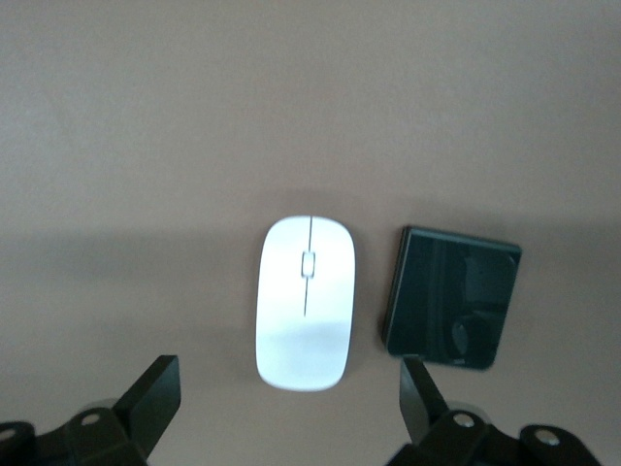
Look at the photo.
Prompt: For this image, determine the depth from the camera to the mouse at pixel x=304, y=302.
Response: 21.7 centimetres

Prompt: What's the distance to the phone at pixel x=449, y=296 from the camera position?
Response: 22.9 centimetres

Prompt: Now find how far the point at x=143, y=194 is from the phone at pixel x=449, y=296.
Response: 19.9 centimetres

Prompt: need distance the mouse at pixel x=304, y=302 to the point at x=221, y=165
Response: 9.7 centimetres

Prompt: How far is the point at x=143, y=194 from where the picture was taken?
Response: 23.3 centimetres

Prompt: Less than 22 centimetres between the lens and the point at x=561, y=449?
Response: yep

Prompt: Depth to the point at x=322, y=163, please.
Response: 23.1 centimetres

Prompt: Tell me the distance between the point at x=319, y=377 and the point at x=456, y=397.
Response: 10.0 centimetres

